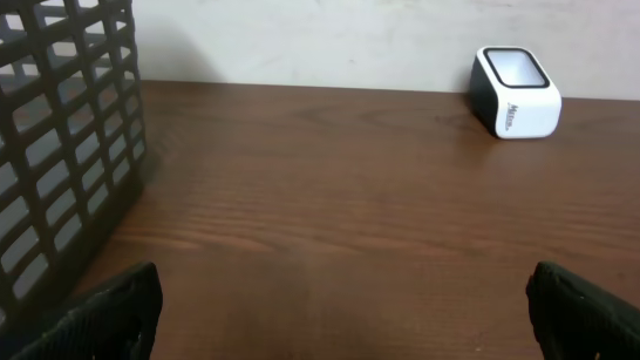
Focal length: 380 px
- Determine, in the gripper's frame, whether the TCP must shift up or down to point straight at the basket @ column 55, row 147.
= down
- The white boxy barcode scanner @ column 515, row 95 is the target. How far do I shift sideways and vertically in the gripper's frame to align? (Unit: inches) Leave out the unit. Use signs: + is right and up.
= (8.3, -2.8)
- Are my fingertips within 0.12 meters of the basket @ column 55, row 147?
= no
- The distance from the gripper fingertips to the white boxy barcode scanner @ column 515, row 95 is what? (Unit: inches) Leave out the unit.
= 17.0
